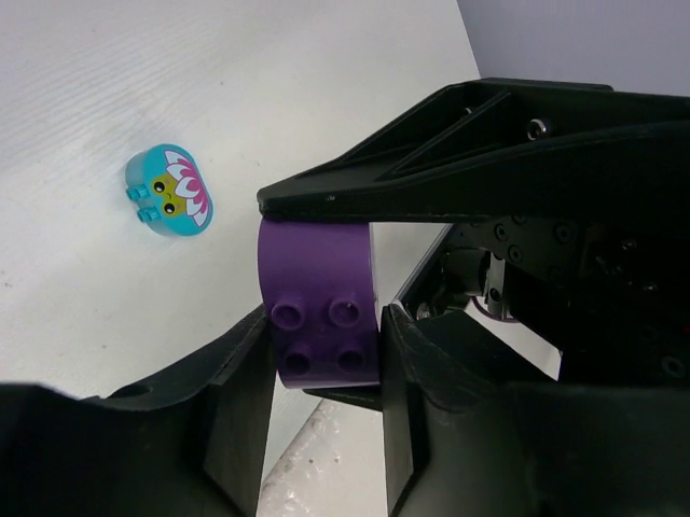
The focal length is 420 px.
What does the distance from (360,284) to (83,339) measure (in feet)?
0.77

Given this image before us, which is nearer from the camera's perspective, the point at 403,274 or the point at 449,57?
the point at 403,274

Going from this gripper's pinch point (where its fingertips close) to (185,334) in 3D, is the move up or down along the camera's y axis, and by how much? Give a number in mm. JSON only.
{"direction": "down", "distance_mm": 36}

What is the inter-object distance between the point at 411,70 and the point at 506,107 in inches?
16.35

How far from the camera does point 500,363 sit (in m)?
0.15

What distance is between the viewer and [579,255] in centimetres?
12.3

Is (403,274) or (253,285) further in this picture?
(403,274)

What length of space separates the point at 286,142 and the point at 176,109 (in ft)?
0.33

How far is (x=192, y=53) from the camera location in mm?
310

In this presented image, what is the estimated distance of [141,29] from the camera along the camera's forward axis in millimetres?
285

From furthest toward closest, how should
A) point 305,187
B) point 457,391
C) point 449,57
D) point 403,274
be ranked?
point 449,57 → point 403,274 → point 305,187 → point 457,391

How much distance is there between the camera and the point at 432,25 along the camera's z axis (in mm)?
516

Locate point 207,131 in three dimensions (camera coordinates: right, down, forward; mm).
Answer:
(-102, -103, 322)

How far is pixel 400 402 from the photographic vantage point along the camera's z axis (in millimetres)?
82

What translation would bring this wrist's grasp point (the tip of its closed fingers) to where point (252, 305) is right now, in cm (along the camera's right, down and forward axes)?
(-6.9, 1.7, 21.0)

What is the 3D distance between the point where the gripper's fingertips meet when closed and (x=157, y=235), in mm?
200

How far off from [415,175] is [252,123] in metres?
0.28

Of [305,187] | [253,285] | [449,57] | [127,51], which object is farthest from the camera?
[449,57]

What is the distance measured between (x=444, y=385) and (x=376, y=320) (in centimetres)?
4.5

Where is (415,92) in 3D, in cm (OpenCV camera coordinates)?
(8.9, -20.6, 49.9)

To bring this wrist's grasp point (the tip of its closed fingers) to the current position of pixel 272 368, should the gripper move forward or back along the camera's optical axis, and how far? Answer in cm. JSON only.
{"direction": "back", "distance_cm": 2.2}

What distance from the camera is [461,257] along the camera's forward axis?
20.51 inches

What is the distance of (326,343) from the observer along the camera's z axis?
0.13 meters

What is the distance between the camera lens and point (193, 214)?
0.939 ft

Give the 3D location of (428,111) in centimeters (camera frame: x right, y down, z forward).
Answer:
(2.8, -4.9, 13.5)

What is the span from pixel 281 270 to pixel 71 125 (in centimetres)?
22.5

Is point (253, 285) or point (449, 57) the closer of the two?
point (253, 285)
